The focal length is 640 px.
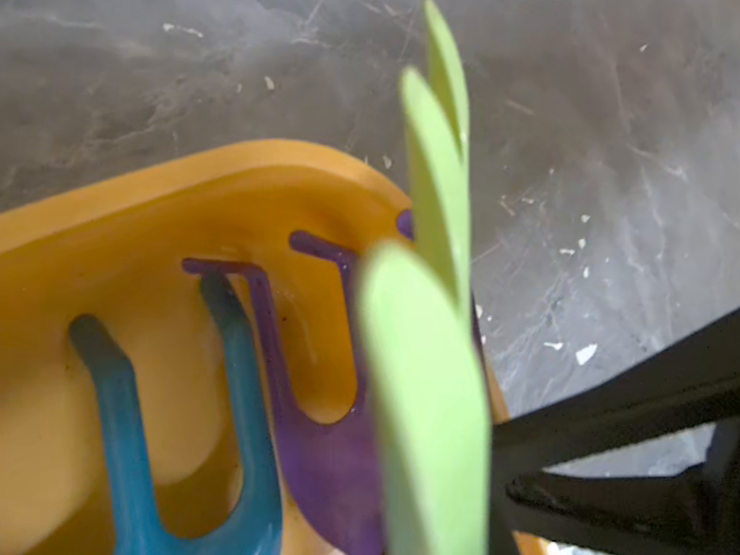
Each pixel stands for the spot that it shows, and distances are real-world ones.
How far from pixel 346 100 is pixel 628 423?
0.499ft

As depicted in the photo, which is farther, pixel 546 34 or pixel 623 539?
pixel 546 34

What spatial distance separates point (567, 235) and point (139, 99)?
0.200 metres

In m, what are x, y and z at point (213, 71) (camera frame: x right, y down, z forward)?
(-0.049, -0.063, 0.204)

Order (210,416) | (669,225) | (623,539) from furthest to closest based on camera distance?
(669,225) > (210,416) > (623,539)

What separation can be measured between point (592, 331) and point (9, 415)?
0.237 m

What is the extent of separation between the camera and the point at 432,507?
8.1cm

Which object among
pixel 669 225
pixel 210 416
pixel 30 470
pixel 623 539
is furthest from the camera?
pixel 669 225

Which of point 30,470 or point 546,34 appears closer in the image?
point 30,470

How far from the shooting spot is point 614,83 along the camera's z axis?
338 millimetres

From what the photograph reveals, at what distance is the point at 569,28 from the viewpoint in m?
0.319

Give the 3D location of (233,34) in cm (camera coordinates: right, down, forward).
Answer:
(-4.5, -7.7, 20.9)

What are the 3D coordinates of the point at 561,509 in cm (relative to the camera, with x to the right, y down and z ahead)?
(4.2, 4.6, 14.2)

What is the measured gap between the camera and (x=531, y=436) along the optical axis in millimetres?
131

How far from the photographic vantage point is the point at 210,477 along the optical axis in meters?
0.194

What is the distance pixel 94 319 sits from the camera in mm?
177

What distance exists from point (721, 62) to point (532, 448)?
0.411 meters

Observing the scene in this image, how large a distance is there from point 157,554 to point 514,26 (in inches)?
9.73

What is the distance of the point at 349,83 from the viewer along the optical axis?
235 mm

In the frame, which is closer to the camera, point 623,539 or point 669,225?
point 623,539

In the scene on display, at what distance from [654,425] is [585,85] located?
24.1 cm

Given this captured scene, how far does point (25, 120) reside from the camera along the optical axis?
0.573 feet

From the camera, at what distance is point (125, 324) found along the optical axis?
18.3 centimetres
